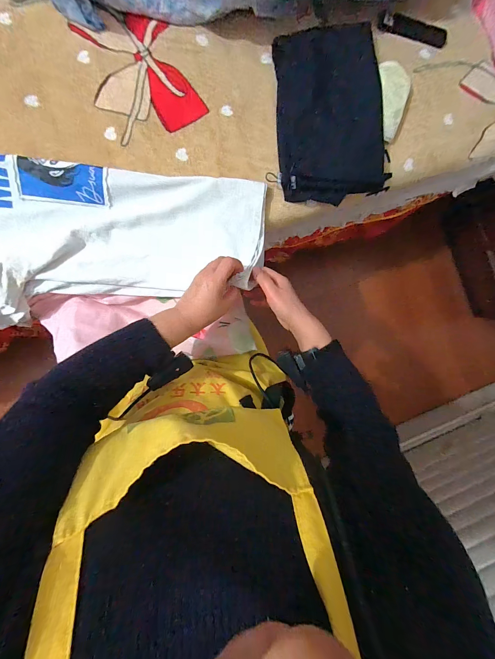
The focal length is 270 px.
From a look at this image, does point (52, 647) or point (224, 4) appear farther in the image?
point (224, 4)

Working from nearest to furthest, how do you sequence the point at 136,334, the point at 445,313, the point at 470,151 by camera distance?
the point at 136,334 < the point at 470,151 < the point at 445,313

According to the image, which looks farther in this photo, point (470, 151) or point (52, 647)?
point (470, 151)

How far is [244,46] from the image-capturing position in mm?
536

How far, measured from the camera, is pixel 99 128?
496 mm

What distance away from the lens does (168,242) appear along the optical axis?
531mm

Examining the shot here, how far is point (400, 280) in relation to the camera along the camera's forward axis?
115.2cm

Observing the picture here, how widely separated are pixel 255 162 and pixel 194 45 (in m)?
0.252

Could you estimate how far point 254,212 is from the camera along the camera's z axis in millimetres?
526

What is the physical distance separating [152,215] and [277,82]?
1.234ft

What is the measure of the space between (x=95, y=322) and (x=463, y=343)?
52.50 inches

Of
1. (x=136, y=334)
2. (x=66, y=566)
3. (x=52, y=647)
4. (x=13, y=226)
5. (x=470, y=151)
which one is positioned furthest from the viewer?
(x=470, y=151)

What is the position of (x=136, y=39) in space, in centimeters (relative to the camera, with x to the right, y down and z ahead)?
(-21.1, -55.3, 50.7)

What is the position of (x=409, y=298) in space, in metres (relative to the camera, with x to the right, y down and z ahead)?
(0.728, -0.139, 1.201)

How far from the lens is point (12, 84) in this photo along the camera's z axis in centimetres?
47.7

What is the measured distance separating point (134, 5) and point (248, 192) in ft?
1.276

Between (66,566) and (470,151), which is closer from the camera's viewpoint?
(66,566)

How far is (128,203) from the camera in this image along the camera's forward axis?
1.663 feet

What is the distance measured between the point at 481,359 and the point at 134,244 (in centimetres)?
129.1

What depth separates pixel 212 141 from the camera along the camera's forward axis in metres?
0.526

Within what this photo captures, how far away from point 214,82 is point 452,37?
53.4 centimetres

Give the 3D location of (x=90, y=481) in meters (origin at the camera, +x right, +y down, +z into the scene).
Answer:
(-0.137, 0.133, 0.234)

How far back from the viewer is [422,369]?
1229 millimetres
